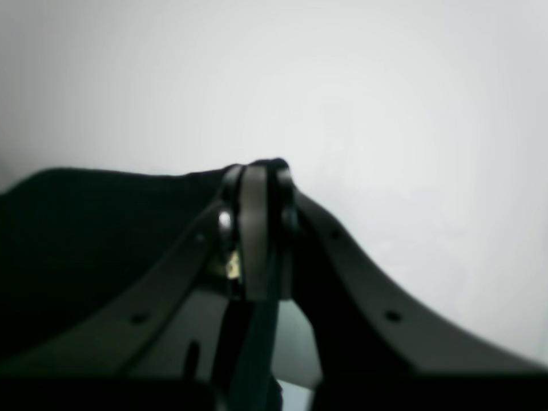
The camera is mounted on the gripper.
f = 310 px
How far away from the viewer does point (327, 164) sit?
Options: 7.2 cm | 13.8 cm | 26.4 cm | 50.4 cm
50.4 cm
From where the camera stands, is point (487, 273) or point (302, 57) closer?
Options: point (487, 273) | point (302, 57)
point (302, 57)
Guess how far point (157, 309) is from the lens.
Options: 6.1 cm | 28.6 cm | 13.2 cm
6.1 cm
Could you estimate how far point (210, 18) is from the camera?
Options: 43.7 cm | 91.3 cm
43.7 cm
